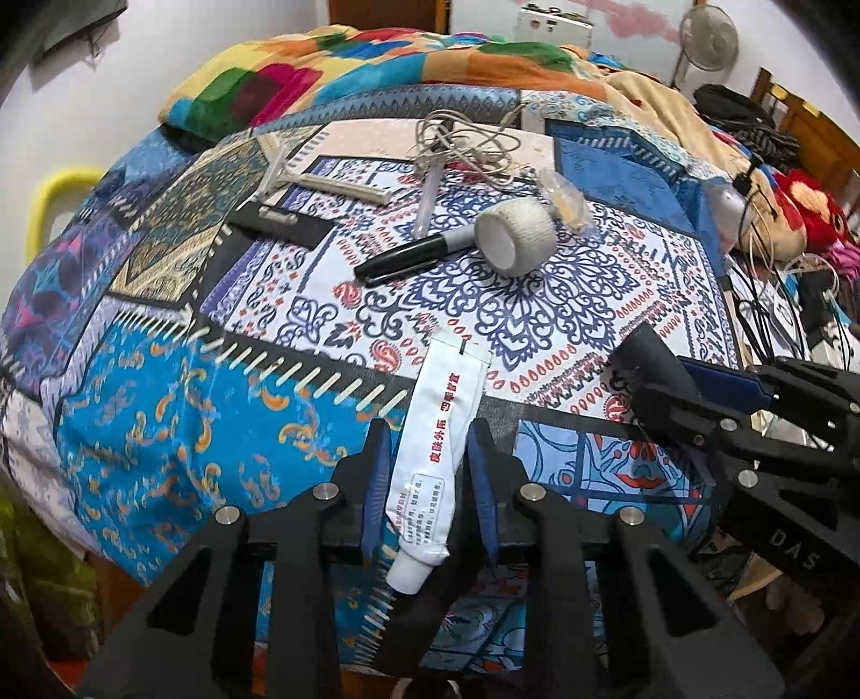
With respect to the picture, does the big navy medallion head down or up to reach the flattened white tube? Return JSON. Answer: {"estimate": "down"}
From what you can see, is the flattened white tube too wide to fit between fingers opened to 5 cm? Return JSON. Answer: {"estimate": false}
